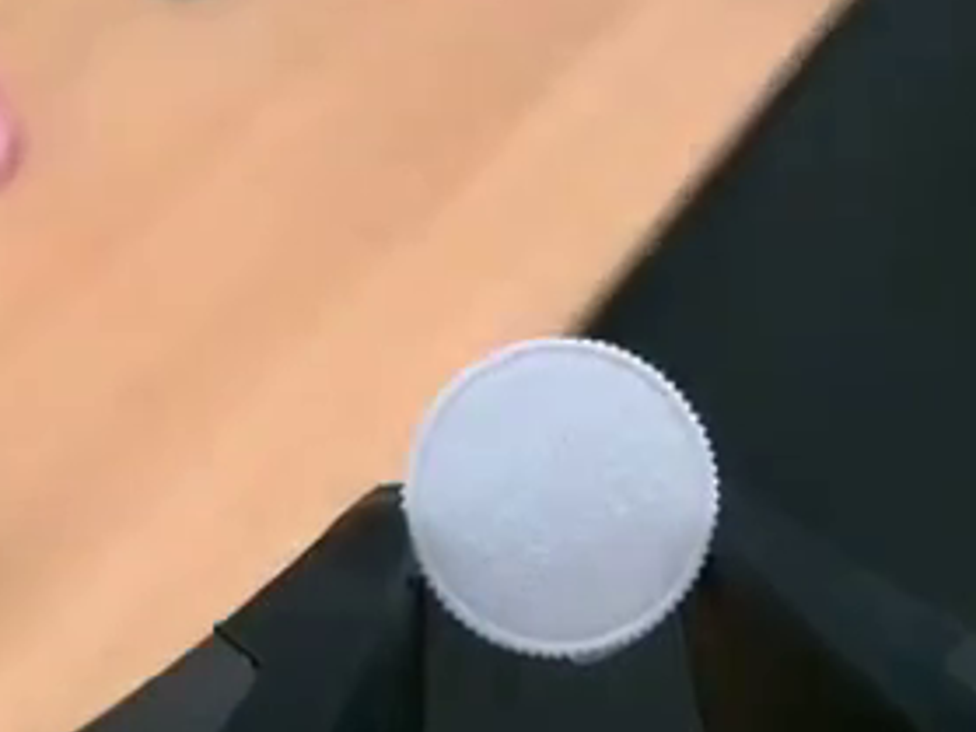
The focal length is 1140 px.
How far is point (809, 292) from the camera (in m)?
0.48
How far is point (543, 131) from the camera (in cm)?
32.2
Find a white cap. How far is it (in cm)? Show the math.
Position in the image: (561, 499)
Endpoints: (561, 341), (561, 656)
Apparent size = 656 - 341 = 315 px
Actual size ≈ 2.7 cm
Depth = focal length × actual size / apparent size = 1140 × 2.7 / 315 = 9.8 cm
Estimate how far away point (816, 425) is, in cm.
46.2
